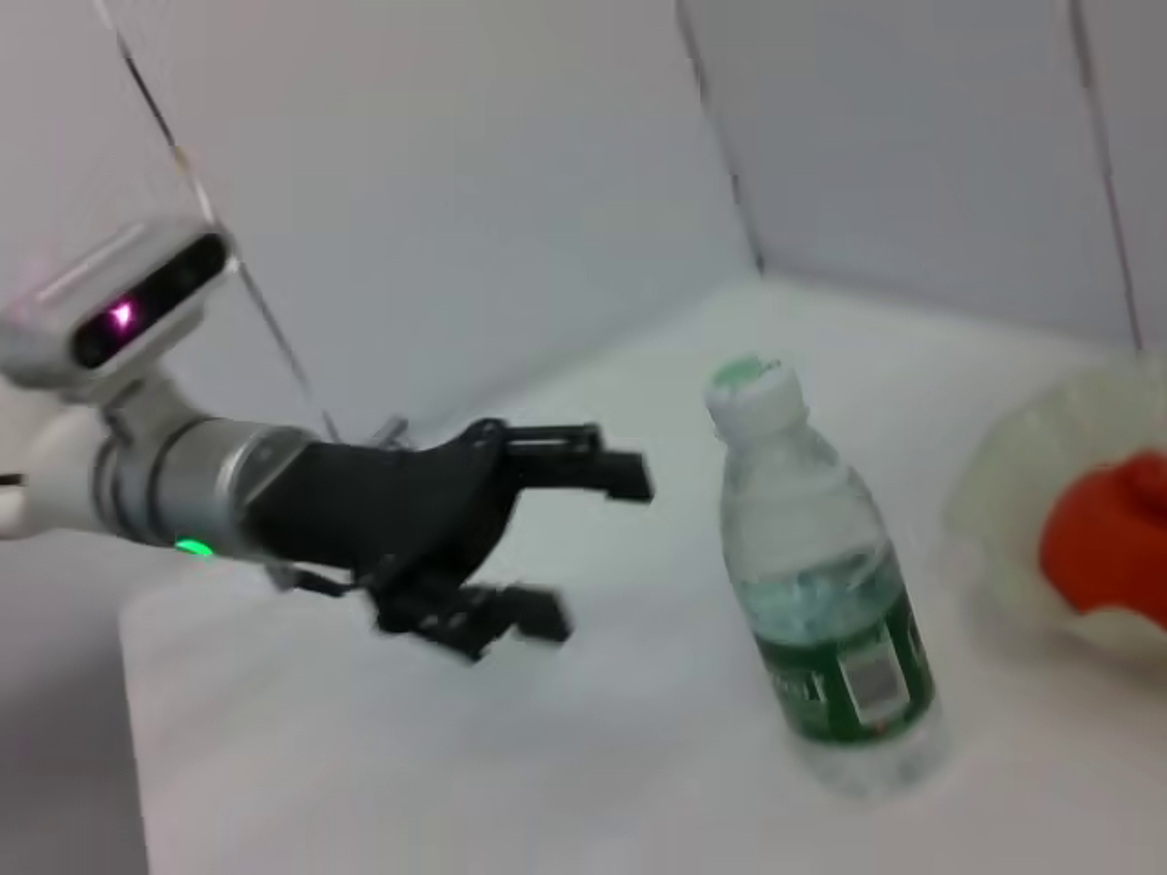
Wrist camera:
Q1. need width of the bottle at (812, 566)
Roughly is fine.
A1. 2in.

